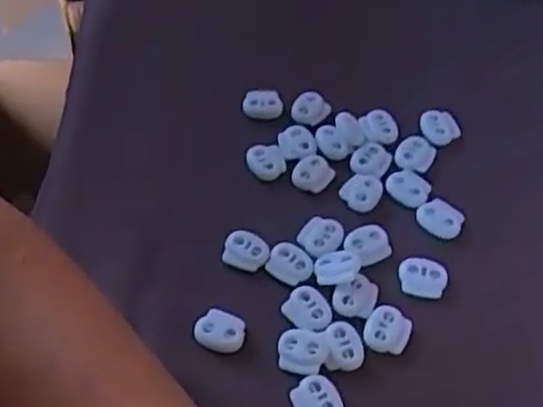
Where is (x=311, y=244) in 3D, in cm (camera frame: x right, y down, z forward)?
(2.0, 2.0, 35.9)

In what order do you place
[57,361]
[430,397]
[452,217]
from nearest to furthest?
1. [57,361]
2. [430,397]
3. [452,217]

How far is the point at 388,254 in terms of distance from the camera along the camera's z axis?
36.0 cm

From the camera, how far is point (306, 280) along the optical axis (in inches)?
13.73

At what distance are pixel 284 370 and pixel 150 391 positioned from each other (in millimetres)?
79

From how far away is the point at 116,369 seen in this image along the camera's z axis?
258mm

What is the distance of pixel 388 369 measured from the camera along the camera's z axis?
32.6 centimetres

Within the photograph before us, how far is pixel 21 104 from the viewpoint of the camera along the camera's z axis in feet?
2.686

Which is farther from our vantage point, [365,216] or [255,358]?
[365,216]

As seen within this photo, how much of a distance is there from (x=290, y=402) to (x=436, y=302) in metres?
0.086

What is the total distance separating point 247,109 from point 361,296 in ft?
0.440

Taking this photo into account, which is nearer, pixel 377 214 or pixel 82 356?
pixel 82 356

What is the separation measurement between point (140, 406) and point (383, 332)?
0.412 feet

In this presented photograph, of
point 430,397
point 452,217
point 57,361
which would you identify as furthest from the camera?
point 452,217

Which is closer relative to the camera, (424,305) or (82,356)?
(82,356)

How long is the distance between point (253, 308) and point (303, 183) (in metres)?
0.080

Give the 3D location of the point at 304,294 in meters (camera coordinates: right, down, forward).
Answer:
(0.015, 0.043, 0.343)

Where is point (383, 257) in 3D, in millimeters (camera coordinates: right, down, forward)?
(54, 26, 358)

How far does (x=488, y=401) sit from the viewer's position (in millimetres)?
314

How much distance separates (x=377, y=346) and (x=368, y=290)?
28 mm

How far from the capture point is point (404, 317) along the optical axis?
13.28 inches

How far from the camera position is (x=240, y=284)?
347mm

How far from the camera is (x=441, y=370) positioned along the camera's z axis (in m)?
0.325
